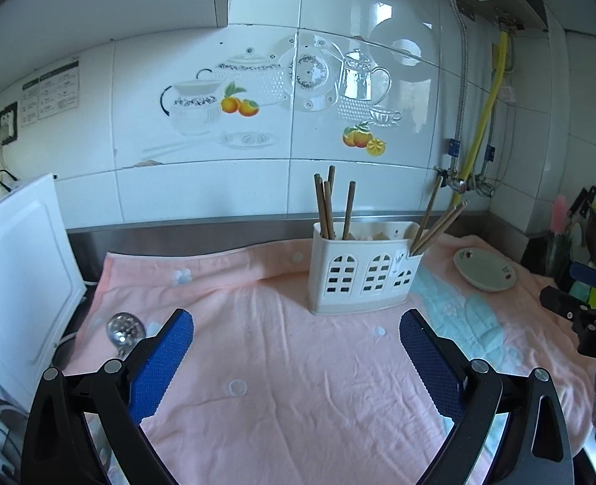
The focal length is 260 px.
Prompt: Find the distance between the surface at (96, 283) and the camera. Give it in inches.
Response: 16.3 inches

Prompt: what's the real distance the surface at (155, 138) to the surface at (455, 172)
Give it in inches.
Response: 25.1 inches

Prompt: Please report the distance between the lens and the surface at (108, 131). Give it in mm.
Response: 331 millimetres

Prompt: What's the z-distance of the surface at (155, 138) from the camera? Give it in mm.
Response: 368 millimetres

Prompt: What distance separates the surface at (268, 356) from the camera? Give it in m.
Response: 0.336 metres

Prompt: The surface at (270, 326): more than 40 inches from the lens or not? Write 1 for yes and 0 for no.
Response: 0

